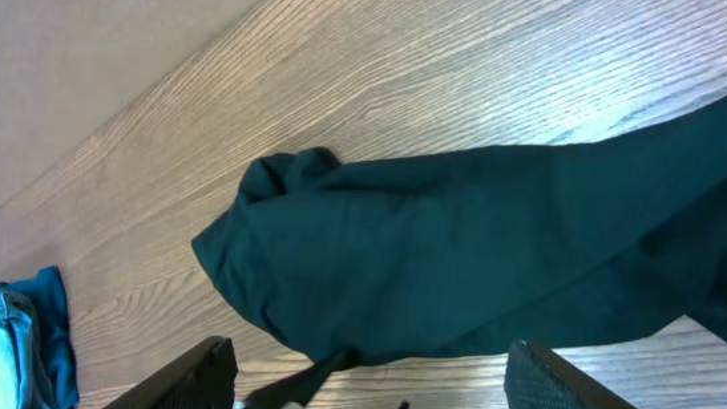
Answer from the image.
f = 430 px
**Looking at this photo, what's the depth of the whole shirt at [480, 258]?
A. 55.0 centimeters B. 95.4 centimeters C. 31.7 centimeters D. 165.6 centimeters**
C

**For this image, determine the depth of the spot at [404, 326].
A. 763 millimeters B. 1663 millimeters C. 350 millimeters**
C

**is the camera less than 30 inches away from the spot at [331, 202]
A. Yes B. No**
A

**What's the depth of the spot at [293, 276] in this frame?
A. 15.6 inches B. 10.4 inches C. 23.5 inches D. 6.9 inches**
A

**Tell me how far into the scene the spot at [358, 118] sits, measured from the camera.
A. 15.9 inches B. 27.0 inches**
A

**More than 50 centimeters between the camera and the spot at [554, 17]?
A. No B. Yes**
A

